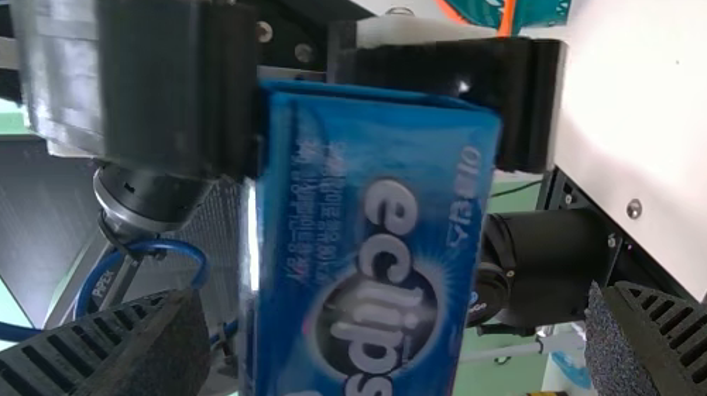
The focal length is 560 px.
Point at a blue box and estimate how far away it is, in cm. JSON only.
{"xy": [366, 203], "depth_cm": 9.4}
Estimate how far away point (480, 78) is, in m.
0.105
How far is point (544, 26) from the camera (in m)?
0.463
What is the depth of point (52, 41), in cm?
8.6
